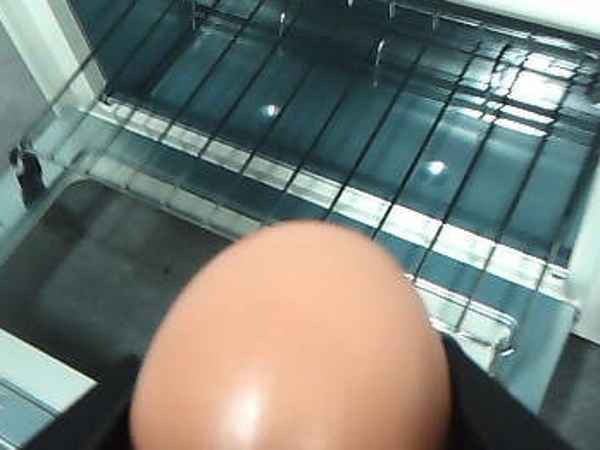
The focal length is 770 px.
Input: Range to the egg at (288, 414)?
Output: 0.089 m
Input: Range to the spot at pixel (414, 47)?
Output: 0.420 m
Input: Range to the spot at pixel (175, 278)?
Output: 0.412 m
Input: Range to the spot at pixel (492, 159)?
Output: 0.404 m
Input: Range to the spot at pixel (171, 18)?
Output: 0.456 m
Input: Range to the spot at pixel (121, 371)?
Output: 0.110 m
